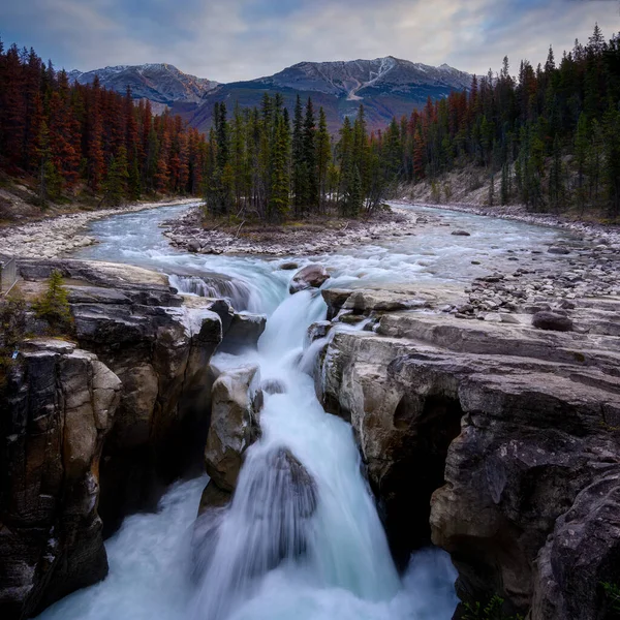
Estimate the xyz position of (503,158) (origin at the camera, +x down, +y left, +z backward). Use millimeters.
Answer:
(-29326, -37533, -76938)

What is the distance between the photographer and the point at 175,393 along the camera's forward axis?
9.18m

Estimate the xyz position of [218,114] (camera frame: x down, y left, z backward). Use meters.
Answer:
(-24.16, 11.28, -49.00)

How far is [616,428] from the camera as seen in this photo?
4988 millimetres

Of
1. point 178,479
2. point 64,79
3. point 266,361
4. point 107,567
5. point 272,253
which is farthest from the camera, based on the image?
point 64,79

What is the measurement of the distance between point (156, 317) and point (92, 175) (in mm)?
57175

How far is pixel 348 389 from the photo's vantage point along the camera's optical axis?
29.4 ft

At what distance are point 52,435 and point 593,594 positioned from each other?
7263 mm

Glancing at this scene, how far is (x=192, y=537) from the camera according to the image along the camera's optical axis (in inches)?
306

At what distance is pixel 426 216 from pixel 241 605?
54057 millimetres

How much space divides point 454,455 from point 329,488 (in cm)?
314

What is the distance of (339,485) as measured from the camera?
325 inches

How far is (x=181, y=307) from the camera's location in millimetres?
9930

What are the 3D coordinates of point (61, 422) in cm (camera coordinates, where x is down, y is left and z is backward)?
(180, 399, -638)

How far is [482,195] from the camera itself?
7488 centimetres

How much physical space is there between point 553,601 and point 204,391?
8.00 metres

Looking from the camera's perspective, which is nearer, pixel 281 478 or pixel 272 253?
pixel 281 478

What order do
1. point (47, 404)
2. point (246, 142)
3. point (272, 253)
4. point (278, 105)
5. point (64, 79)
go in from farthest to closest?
point (64, 79), point (278, 105), point (246, 142), point (272, 253), point (47, 404)

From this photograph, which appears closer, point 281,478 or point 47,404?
point 47,404

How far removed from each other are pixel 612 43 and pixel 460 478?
12.2 metres

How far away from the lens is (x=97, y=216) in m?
45.3

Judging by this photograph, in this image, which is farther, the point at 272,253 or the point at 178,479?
the point at 272,253

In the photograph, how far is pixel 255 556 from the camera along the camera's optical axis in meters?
7.33
